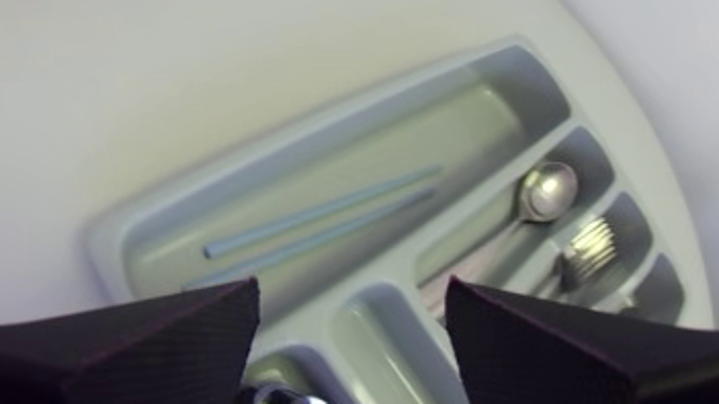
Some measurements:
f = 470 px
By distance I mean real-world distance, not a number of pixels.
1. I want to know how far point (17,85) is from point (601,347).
30.5 centimeters
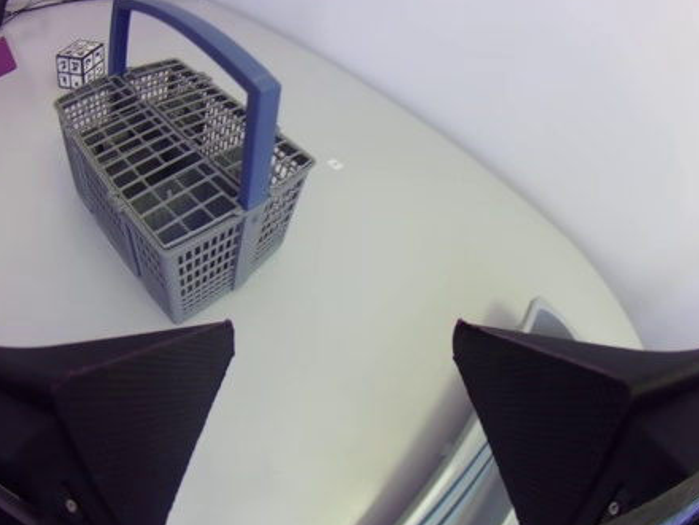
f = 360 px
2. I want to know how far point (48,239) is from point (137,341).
33.6 centimeters
